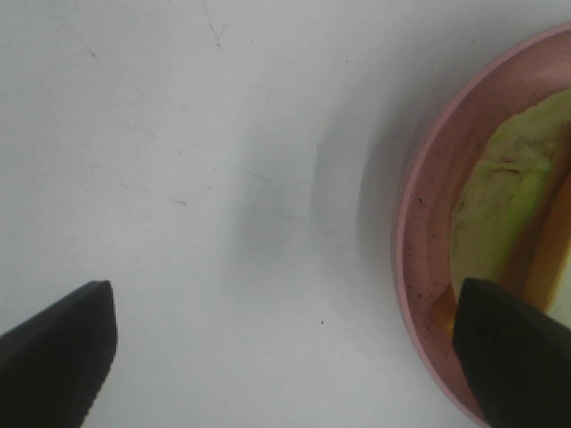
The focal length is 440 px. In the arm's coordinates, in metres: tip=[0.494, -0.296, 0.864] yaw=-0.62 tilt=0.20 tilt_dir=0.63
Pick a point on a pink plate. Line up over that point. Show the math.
Pink plate: pixel (533, 70)
Spot straight below the gripper: (266, 218)
Error right in the image ≈ 0.124 m
Error up in the image ≈ 0.074 m
Image right, in the arm's axes = (cos(yaw), sin(yaw)) = (cos(-0.62), sin(-0.62)) = (0.814, -0.581)
Image up, in the arm's axes = (-sin(yaw), cos(yaw)) = (0.581, 0.814)
Move = error right × image right + error up × image up = 0.124 × (0.814, -0.581) + 0.074 × (0.581, 0.814) = (0.144, -0.012) m
Goal = tip + move = (0.494, -0.296) + (0.144, -0.012) = (0.638, -0.308) m
Distance to move = √(0.144² + (-0.012)²) = 0.144 m
Already lined up (within 0.02 m)? 0.144 ≥ 0.02, so no
